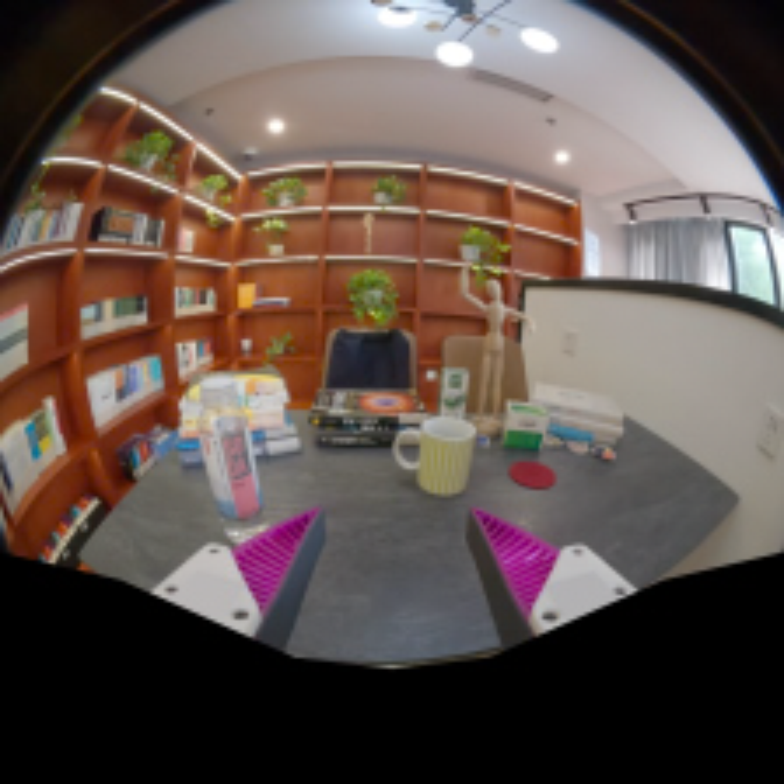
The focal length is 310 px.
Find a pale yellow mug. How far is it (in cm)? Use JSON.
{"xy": [446, 446], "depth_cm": 40.3}
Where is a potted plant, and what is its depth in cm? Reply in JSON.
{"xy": [372, 295], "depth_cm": 238.8}
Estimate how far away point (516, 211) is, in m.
2.374
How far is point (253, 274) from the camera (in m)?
2.470
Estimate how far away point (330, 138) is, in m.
1.800
